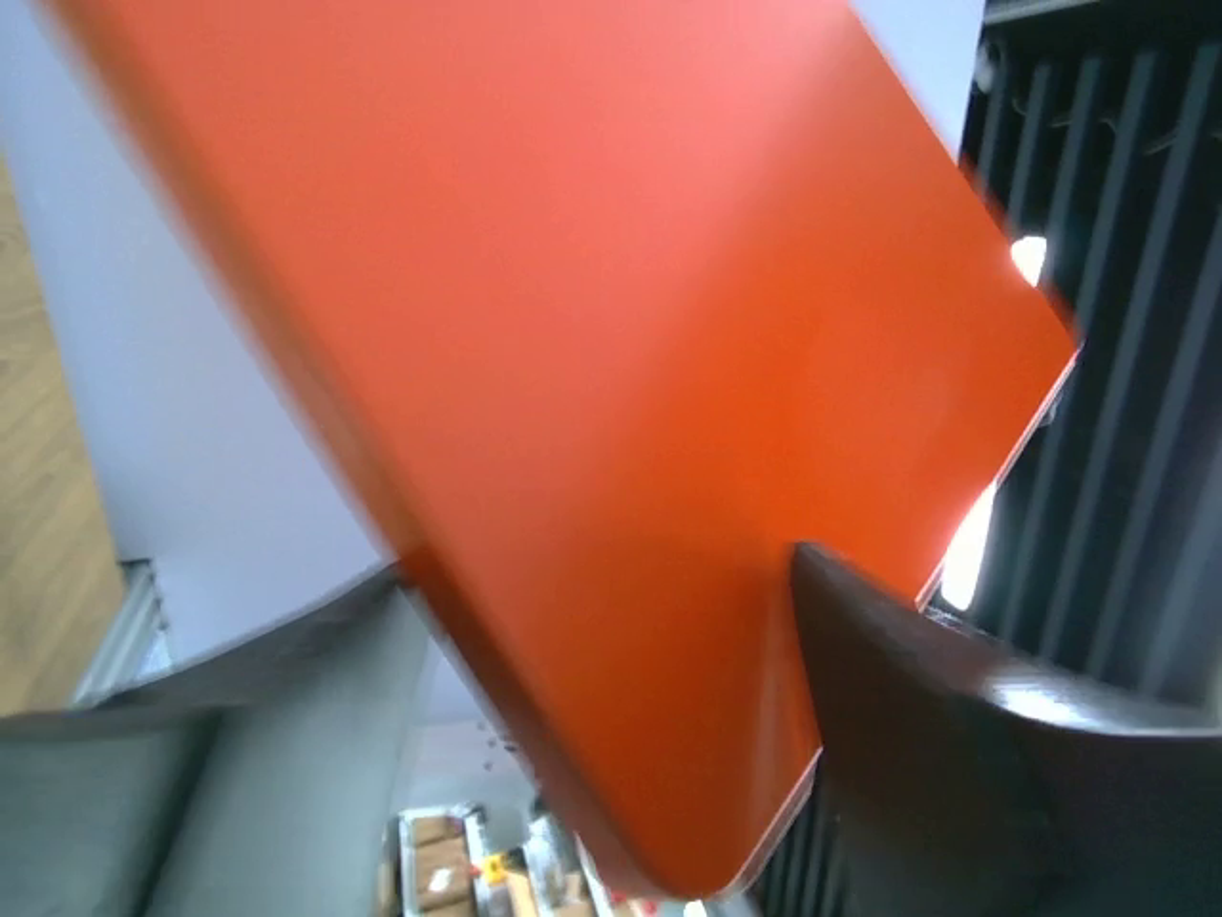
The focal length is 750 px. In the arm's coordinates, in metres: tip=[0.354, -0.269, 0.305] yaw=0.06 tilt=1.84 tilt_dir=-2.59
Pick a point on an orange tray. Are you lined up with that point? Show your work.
Orange tray: at (631, 291)
Where the gripper would land if it went straight down: (608, 553)
Offset right in the picture ≈ -0.012 m, ignoring height (the point only appears right of the landing spot because of the viewpoint)
Offset up in the picture ≈ -0.049 m, ignoring height (the point only appears above the landing spot because of the viewpoint)
Picture right, in the arm's axes = (cos(yaw), sin(yaw)) = (cos(0.06), sin(0.06)) = (0.998, 0.060)
Picture up, in the arm's axes = (-sin(yaw), cos(yaw)) = (-0.060, 0.998)
Move = offset right · picture right + offset up · picture up = -0.012 · (0.998, 0.060) + (-0.049) · (-0.060, 0.998) = (-0.009, -0.050) m
Goal = tip + move = (0.354, -0.269) + (-0.009, -0.050) = (0.345, -0.319) m
Distance to move = √((-0.009)² + (-0.050)²) = 0.051 m
Lined up (within 0.02 m)? 0.051 ≥ 0.02, so no
